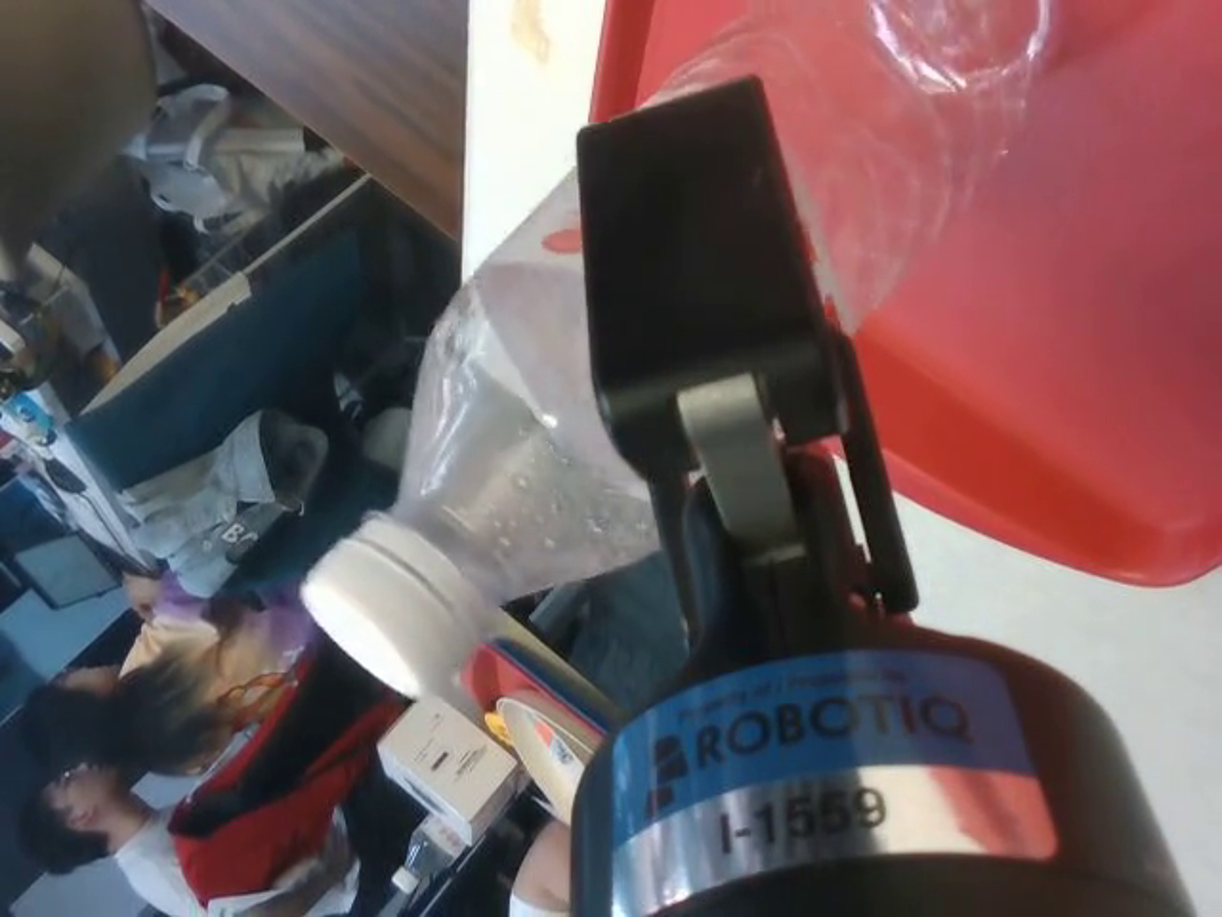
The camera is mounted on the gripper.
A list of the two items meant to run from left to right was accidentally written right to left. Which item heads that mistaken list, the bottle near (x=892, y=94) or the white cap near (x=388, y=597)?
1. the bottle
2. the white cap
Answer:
1
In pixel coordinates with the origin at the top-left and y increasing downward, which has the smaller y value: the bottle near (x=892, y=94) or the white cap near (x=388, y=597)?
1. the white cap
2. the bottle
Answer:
2
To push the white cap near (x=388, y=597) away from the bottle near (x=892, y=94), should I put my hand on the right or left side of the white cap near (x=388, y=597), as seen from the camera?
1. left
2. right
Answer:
2
